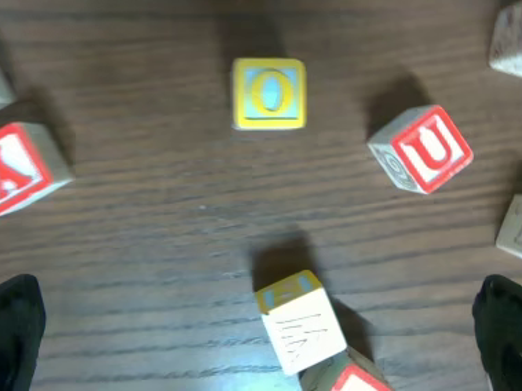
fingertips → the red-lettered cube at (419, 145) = 0.131 m
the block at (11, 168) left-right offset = 0.098 m left
